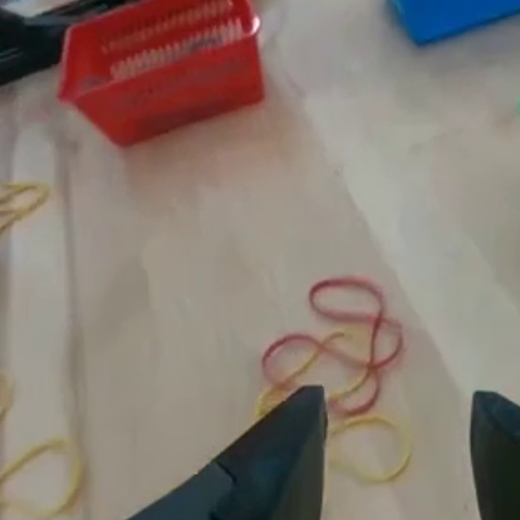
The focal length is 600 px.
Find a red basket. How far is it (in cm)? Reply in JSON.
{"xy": [163, 68], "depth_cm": 41.0}
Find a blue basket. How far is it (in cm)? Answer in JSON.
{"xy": [444, 4], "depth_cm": 42.6}
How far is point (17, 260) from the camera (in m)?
0.410
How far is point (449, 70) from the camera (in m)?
0.429
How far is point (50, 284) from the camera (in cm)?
38.9
